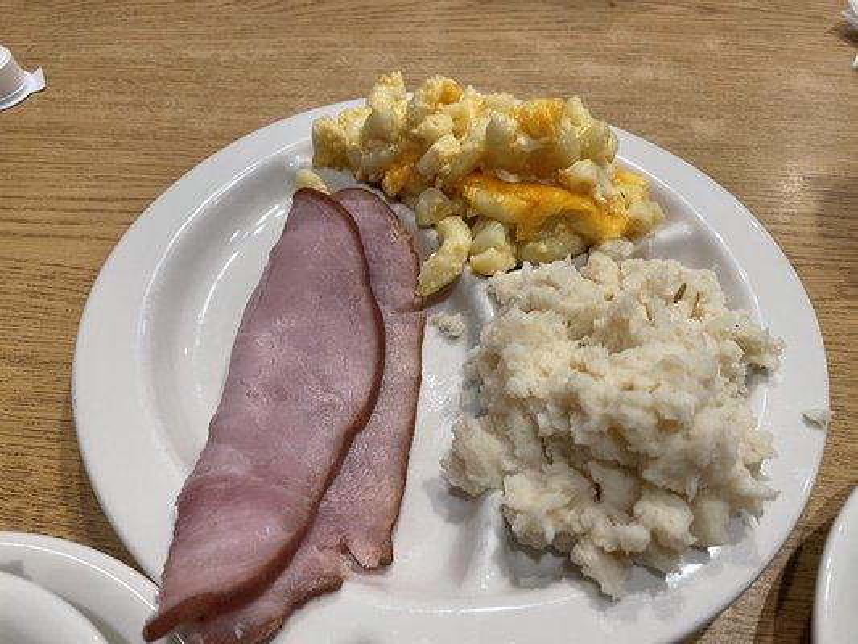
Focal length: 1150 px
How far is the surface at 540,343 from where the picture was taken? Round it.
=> Somewhere near 38 centimetres.
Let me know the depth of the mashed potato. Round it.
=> That's 34 centimetres.
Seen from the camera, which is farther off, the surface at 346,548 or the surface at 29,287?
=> It's the surface at 29,287.
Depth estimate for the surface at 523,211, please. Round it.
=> 44 centimetres.
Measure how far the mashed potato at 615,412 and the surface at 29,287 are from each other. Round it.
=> Estimated: 25 centimetres.
